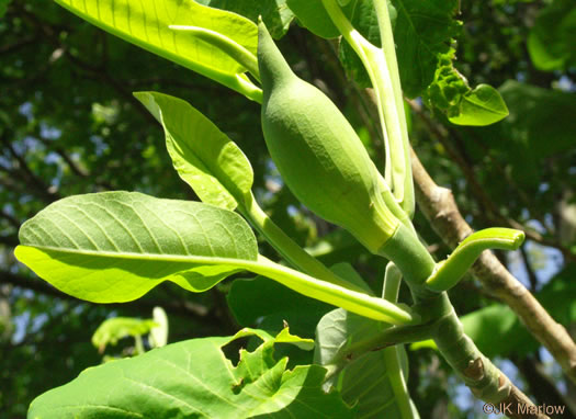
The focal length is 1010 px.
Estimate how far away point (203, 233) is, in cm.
34.9
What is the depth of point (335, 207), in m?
0.34
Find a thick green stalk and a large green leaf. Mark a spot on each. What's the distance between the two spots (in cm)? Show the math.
Thick green stalk: at (442, 319), depth ≈ 35.2 cm
Large green leaf: at (160, 251), depth ≈ 34.7 cm
Gap in the image plane ≈ 10.1 cm
Depth gap = 35.2 - 34.7 = 0.5 cm
Total distance = √(gap in the image plane² + depth gap²) = √(10.1² + 0.5²) = 10.1 cm
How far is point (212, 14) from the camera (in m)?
0.38
